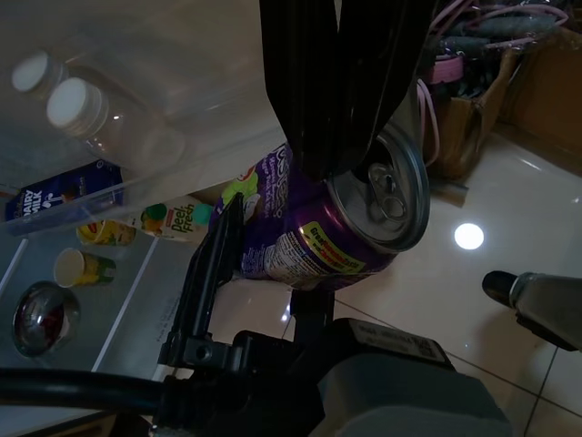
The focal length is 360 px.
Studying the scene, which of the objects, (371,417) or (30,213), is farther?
(30,213)

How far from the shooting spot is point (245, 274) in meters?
0.15

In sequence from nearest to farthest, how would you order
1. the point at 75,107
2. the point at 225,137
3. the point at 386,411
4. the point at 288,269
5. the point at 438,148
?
the point at 386,411 < the point at 288,269 < the point at 75,107 < the point at 225,137 < the point at 438,148

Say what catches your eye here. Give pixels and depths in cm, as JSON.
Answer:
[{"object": "dark blue pack", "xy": [50, 191], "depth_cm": 35.5}, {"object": "purple can", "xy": [319, 228], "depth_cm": 10.9}]

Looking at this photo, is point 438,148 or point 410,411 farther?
point 438,148

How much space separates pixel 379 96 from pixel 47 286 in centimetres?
78.5

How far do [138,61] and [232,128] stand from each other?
93 millimetres

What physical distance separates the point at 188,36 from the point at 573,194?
0.80 m

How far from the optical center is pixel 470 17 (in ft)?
1.78

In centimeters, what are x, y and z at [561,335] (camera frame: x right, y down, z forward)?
(33.5, 13.7, 43.6)

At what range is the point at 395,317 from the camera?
0.77 metres

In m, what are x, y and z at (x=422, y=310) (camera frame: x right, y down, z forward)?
(0.280, 0.183, 0.757)

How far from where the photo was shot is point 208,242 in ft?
0.49

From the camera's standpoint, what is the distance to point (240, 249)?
0.15 meters

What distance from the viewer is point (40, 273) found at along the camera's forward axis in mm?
670

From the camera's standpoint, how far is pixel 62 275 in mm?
647

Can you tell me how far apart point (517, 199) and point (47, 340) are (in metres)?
0.99

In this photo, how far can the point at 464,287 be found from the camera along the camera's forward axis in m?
0.74
